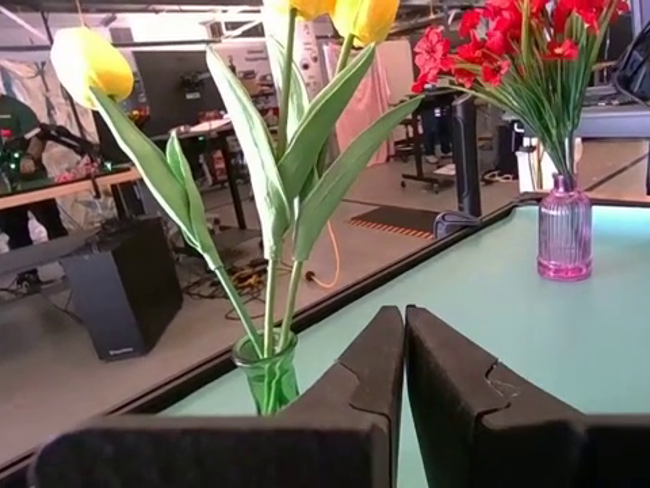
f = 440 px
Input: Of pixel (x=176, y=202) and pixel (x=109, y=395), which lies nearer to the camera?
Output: Pixel (x=176, y=202)
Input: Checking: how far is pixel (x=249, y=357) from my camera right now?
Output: 0.24 m
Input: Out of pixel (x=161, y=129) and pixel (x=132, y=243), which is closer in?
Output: Pixel (x=132, y=243)
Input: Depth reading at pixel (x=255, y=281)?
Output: 2.93 m
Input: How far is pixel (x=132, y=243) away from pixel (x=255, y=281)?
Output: 0.85 m
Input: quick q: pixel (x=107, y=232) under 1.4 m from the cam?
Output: Nope
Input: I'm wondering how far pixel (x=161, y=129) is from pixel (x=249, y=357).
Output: 3.09 m
